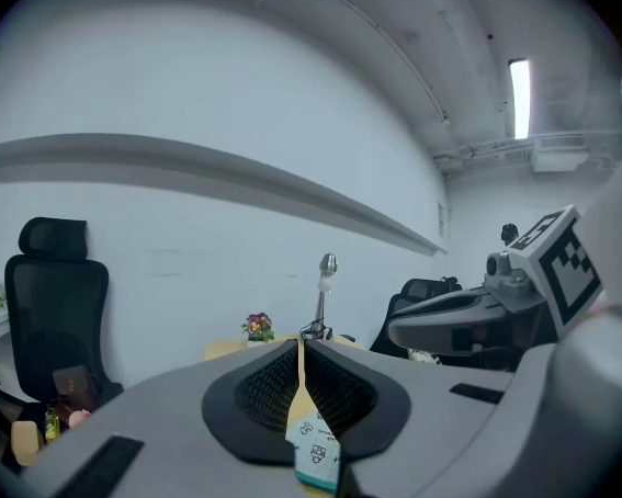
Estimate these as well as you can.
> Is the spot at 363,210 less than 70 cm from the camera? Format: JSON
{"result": false}
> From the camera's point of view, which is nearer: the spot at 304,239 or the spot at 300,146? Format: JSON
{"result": "spot at 300,146"}
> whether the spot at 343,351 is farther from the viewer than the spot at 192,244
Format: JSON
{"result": false}
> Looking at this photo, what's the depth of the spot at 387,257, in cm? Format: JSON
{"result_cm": 157.6}
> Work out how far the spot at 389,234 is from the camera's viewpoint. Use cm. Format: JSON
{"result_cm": 160.3}
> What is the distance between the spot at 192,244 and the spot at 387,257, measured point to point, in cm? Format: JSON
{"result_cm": 160.0}
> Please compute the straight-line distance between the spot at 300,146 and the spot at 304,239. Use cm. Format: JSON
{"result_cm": 52.5}
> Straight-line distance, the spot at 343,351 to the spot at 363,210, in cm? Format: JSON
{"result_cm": 123.3}
